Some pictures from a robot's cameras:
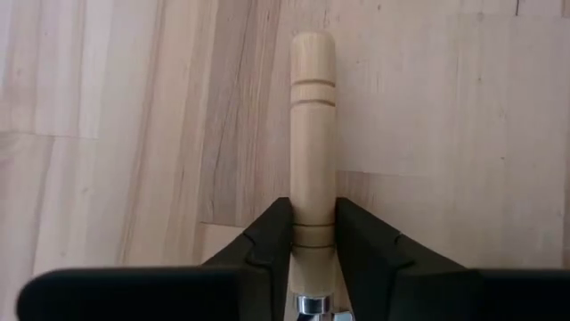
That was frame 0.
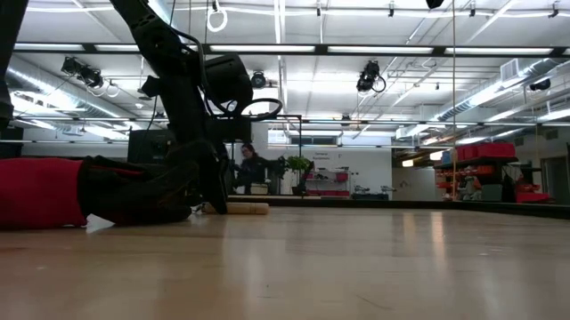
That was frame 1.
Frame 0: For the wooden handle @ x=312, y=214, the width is 0.015 metres.
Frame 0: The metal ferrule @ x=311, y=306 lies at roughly 0.097 metres from the camera.
